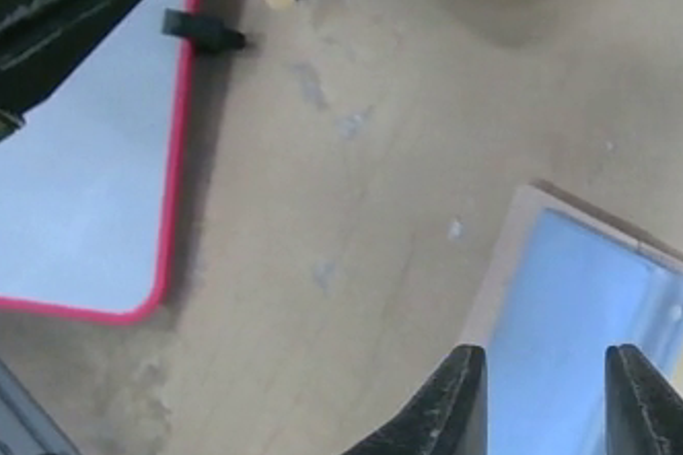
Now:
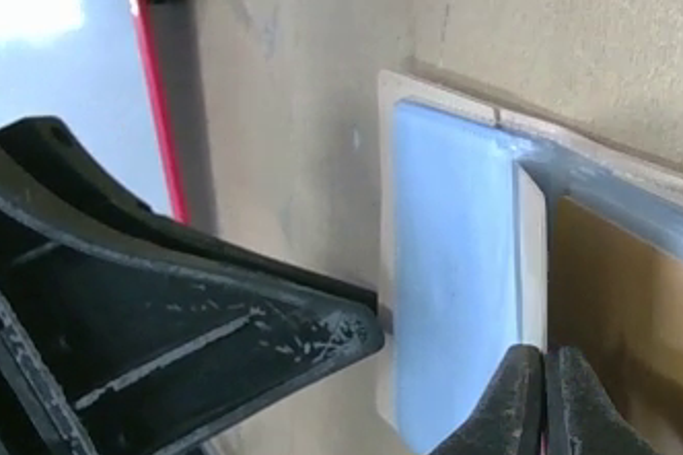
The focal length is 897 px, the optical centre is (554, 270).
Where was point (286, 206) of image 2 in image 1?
[329, 262]
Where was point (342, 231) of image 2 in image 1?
[412, 294]
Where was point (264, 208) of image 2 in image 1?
[289, 258]
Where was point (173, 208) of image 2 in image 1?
[161, 236]
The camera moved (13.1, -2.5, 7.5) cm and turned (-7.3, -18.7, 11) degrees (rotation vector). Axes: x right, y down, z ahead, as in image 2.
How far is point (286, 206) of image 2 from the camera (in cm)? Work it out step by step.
In image 1: (329, 262)
Lens distortion: small
Without the rotation = (329, 262) rotated by (7.3, 18.7, -11) degrees = (616, 163)
Shift in x = 616 - 286 = 330 px
Pixels from centre = 616 - 554 = 62 px
Depth = (focal length · move right - pixels from centre · move ahead) / shift = (897 · 13.1 - 62 · 7.5) / 330 = (11750.7 - 465) / 330 = 11285.7 / 330 = 34.2 cm
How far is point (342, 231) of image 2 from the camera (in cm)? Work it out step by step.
In image 1: (412, 294)
Lens distortion: small
Without the rotation = (412, 294) rotated by (7.3, 18.7, -11) degrees = (702, 177)
Shift in x = 702 - 342 = 360 px
Pixels from centre = 702 - 554 = 148 px
Depth = (focal length · move right - pixels from centre · move ahead) / shift = (897 · 13.1 - 148 · 7.5) / 360 = (11750.7 - 1110) / 360 = 10640.7 / 360 = 29.6 cm
